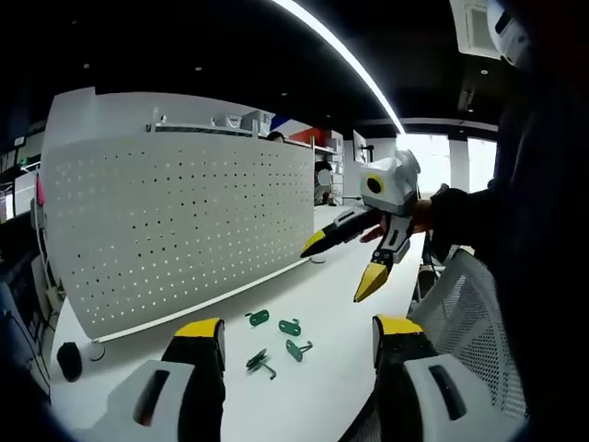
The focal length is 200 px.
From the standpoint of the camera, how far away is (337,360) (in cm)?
24.8

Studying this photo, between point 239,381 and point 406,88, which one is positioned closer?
point 239,381

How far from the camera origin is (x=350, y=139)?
529.5 cm

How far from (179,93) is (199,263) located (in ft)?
10.289

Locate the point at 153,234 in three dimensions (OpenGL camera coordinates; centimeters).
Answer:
(-26.1, -1.2, -28.6)

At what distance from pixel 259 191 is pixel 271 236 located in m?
0.128

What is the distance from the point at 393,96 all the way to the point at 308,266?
4256mm

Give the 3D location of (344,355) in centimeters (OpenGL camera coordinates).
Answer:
(7.7, -20.4, -25.6)

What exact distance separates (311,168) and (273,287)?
38.2 centimetres

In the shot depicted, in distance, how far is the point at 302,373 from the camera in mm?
226

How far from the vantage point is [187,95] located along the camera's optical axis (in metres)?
2.141

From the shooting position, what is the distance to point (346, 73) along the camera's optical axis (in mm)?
2351

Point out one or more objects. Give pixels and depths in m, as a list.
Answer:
- white table [340,285]: 0.480 m
- white perforated mounting plate [175,221]: 0.318 m

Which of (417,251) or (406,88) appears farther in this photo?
(406,88)

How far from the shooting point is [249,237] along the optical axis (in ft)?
1.523

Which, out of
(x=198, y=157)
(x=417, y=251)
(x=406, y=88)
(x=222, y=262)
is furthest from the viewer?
(x=406, y=88)

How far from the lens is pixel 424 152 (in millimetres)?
4504

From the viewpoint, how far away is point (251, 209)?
45.6 centimetres
